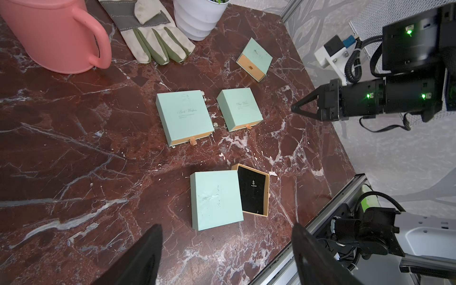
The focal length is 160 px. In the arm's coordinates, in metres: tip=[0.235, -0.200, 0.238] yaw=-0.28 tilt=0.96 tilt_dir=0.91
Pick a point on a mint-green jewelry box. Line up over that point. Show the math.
Mint-green jewelry box: at (214, 186)
Where the gripper would land: (166, 220)
Error right in the image ≈ 0.074 m
Error up in the image ≈ 0.055 m
Image right, in the arm's axes = (cos(yaw), sin(yaw)) = (cos(-0.28), sin(-0.28)) = (0.961, -0.276)
Image up, in the arm's axes = (-sin(yaw), cos(yaw)) = (0.276, 0.961)
Move = error right × image right + error up × image up = 0.074 × (0.961, -0.276) + 0.055 × (0.276, 0.961) = (0.086, 0.032) m
Goal = tip + move = (0.235, -0.200) + (0.086, 0.032) = (0.321, -0.168) m
Length of the move = √(0.086² + 0.032²) = 0.092 m
Lined up before moving (within 0.02 m)? 0.092 ≥ 0.02, so no
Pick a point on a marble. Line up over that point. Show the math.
Marble: at (95, 180)
Where the gripper would land: (166, 220)
Error right in the image ≈ -0.114 m
Error up in the image ≈ 0.056 m
Image right, in the arm's axes = (cos(yaw), sin(yaw)) = (cos(-0.28), sin(-0.28)) = (0.961, -0.276)
Image up, in the arm's axes = (-sin(yaw), cos(yaw)) = (0.276, 0.961)
Move = error right × image right + error up × image up = -0.114 × (0.961, -0.276) + 0.056 × (0.276, 0.961) = (-0.094, 0.085) m
Goal = tip + move = (0.235, -0.200) + (-0.094, 0.085) = (0.141, -0.115) m
Length of the move = √((-0.094)² + 0.085²) = 0.127 m
Lined up before moving (within 0.02 m)? 0.127 ≥ 0.02, so no
